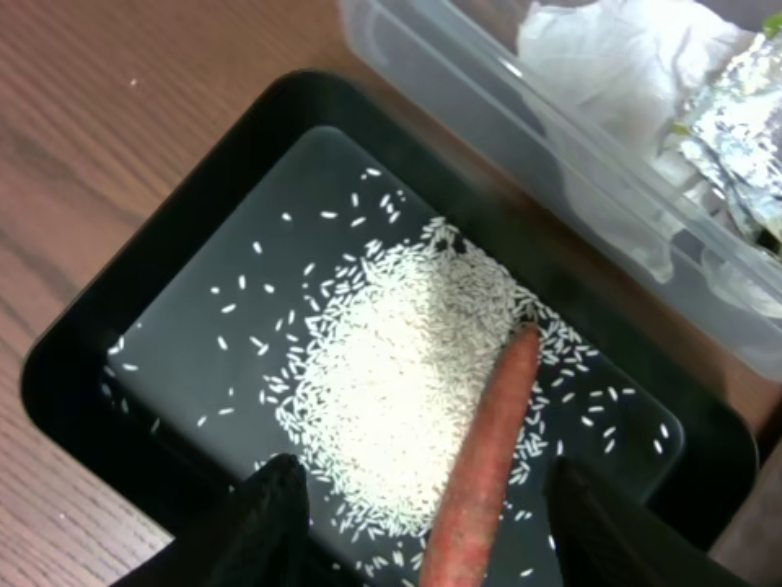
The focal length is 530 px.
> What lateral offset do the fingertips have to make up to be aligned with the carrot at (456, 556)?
0.015 metres right
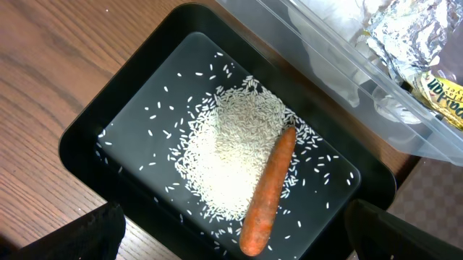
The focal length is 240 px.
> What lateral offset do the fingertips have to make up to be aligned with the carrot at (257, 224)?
0.024 metres right
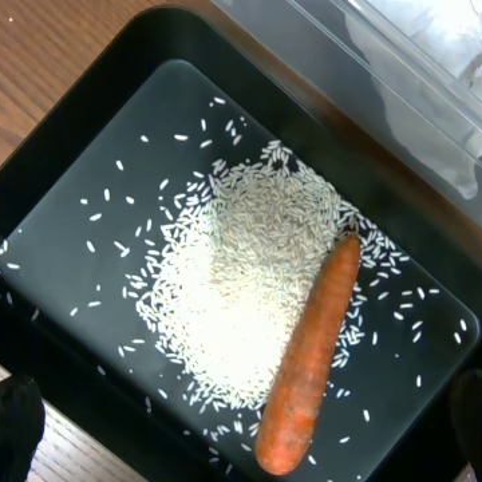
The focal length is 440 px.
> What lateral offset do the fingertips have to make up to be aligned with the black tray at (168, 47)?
0.041 metres left
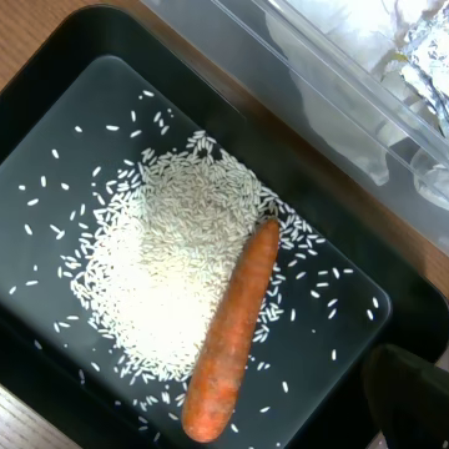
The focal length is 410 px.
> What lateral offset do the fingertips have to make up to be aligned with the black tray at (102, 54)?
0.040 metres left
